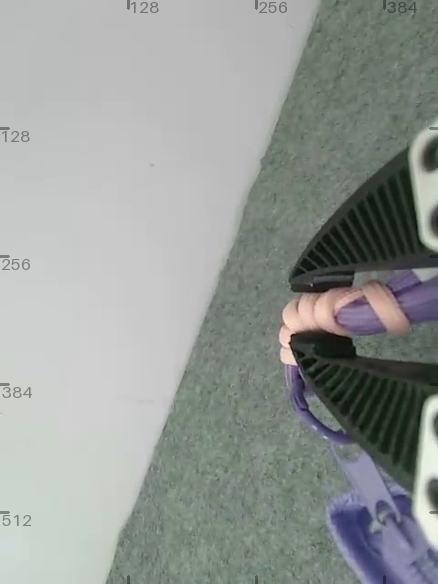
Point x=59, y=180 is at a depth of 13.6 in.
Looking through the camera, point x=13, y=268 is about 13.0 in away.
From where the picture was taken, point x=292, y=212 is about 16.3 in away.
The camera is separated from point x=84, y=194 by 14.3 in.
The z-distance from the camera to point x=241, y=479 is 14.2 in.
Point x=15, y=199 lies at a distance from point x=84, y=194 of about 2.3 in.
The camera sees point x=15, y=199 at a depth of 12.7 in.
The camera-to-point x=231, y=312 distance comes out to 16.8 in.
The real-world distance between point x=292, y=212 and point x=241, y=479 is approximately 10.0 in.
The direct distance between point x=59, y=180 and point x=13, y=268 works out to 3.2 in.
